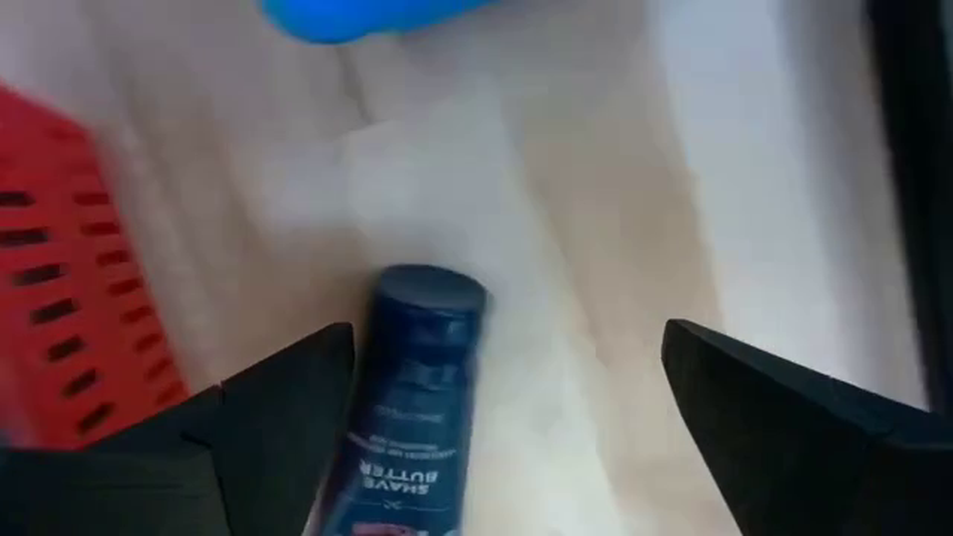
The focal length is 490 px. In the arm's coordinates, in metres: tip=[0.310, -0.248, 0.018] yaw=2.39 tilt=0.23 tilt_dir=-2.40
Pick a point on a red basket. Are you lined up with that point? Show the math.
Red basket: at (91, 377)
Spot straight below the gripper: (510, 324)
Error right in the picture ≈ -0.086 m
Error up in the picture ≈ -0.002 m
Picture right, in the arm's axes = (cos(yaw), sin(yaw)) = (cos(2.39), sin(2.39)) = (-0.731, 0.683)
Picture up, in the arm's axes = (-sin(yaw), cos(yaw)) = (-0.683, -0.731)
Move = error right × picture right + error up × picture up = -0.086 × (-0.731, 0.683) + (-0.002) × (-0.683, -0.731) = (0.064, -0.057) m
Target = tip + move = (0.310, -0.248) + (0.064, -0.057) = (0.374, -0.305) m
Length of the move = √(0.064² + (-0.057)²) = 0.086 m
Lined up (within 0.02 m)? 0.086 ≥ 0.02, so no
